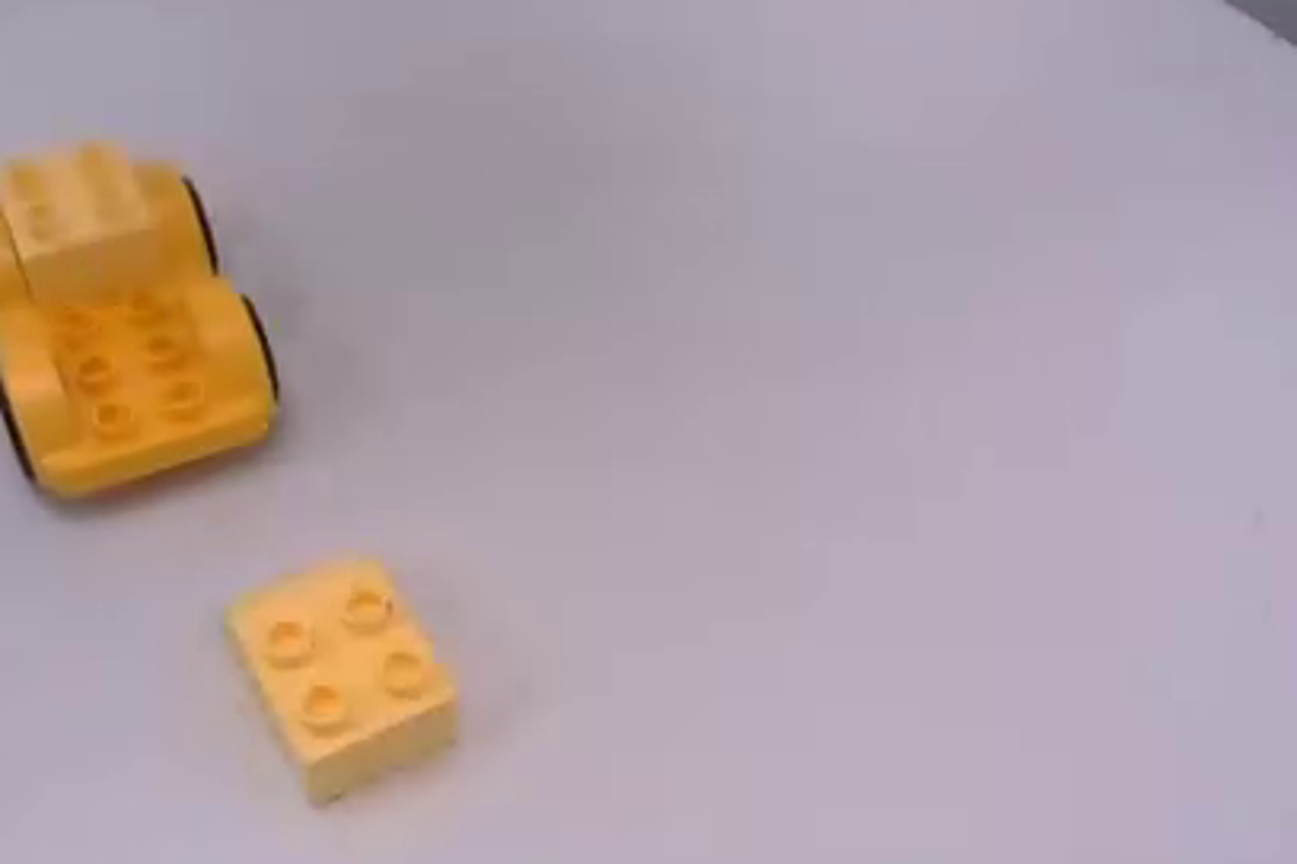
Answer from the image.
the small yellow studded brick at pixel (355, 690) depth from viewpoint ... 236 millimetres.
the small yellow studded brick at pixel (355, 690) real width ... 32 millimetres.
